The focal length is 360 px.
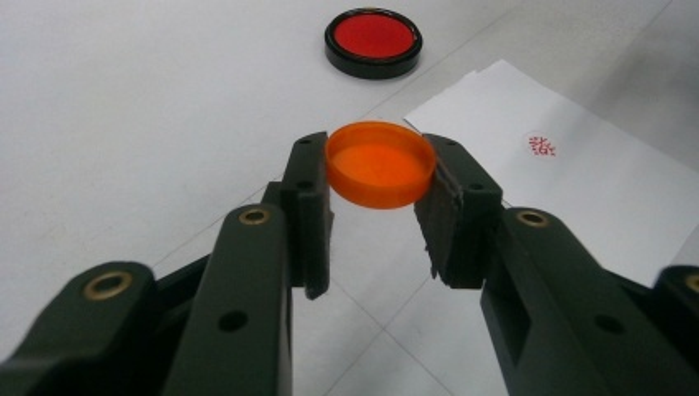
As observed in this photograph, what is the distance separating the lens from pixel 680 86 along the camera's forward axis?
254mm

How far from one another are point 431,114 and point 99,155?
0.636ft

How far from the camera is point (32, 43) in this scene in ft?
0.815

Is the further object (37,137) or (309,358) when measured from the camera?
(37,137)

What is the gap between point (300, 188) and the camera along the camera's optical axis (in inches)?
3.12

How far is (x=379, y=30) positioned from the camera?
25.6 cm

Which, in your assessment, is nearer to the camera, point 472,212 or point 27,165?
point 472,212

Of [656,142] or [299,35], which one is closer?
[656,142]

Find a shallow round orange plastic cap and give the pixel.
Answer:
(379,164)

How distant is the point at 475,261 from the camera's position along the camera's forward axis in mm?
83

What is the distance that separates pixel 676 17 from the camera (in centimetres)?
30.9

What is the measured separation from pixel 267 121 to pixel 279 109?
0.039ft

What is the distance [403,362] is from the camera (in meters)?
0.144

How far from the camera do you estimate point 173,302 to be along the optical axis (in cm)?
7.1

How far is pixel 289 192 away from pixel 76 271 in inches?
5.48

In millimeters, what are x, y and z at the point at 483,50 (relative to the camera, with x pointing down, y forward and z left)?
(-112, 269, -101)

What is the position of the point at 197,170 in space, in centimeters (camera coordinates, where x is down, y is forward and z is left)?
(-1.5, 19.3, 8.3)
